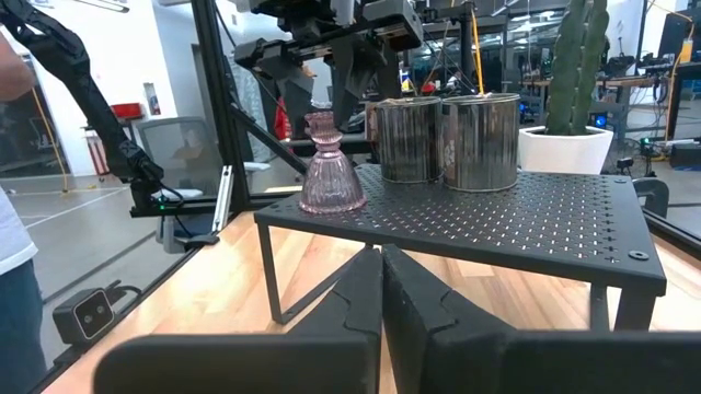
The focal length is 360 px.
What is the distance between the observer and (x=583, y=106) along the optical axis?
57.8 cm

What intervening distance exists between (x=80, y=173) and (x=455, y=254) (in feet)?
17.712

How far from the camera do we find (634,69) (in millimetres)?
3954

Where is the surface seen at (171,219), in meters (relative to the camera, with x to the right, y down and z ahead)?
(-0.431, 0.049, 0.867)

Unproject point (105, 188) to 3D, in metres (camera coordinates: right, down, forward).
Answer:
(-3.101, -0.137, 4.522)

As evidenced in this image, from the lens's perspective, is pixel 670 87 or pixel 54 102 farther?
pixel 54 102

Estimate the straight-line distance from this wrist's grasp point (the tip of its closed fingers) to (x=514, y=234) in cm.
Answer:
18.6

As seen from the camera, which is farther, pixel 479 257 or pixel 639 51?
pixel 639 51

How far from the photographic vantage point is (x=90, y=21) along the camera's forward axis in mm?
3823

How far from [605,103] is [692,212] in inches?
71.28

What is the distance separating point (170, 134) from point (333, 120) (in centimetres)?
192.7

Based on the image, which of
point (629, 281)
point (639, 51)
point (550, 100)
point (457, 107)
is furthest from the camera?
point (639, 51)

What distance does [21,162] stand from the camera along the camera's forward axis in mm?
4145

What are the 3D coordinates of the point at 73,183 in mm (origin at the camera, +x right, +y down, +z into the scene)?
(-3484, -206, 4484)

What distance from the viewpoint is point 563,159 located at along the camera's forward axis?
1.874 feet

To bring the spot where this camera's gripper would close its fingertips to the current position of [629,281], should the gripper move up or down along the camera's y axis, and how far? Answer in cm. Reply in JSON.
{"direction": "down", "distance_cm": 2.8}

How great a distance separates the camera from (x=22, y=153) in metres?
4.134

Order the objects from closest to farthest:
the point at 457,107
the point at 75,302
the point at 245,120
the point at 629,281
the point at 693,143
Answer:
the point at 629,281 → the point at 457,107 → the point at 75,302 → the point at 245,120 → the point at 693,143

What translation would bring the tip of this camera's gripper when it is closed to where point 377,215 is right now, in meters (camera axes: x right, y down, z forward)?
(0.016, -0.004, 0.214)

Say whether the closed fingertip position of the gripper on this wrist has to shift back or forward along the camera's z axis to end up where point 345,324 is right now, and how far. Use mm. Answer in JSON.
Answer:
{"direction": "back", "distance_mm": 49}

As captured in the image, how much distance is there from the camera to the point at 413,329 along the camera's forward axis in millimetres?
70

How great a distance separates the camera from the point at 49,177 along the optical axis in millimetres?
4316

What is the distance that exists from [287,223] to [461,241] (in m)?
0.163

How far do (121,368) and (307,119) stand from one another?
305 millimetres

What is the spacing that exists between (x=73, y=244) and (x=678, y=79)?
19.201 feet

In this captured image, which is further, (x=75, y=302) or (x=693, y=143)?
(x=693, y=143)

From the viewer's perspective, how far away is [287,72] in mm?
343
